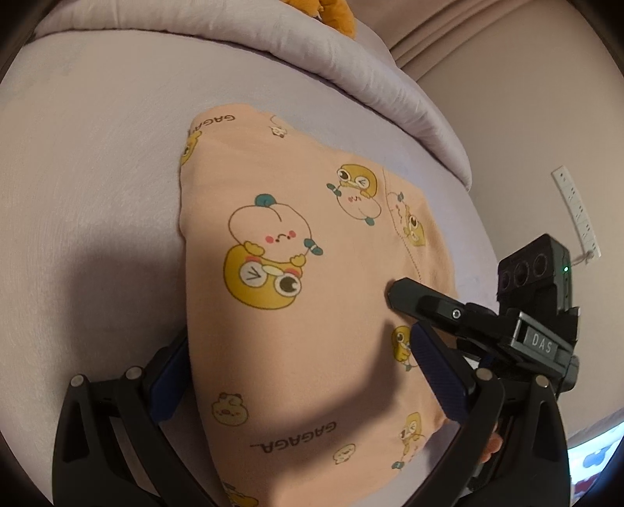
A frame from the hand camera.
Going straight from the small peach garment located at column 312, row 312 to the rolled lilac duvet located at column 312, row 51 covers 11.8 inches.
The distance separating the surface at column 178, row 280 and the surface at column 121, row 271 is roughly 1.0 inches.
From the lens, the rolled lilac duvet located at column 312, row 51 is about 8.6 inches away.
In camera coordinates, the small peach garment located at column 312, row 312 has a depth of 3.5 inches.
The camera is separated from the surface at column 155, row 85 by 4.2 inches.
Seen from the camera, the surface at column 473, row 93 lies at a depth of 29.0 inches.
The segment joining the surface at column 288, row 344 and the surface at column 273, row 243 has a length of 1.4 inches.
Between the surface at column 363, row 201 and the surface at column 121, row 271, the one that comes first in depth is the surface at column 121, row 271.
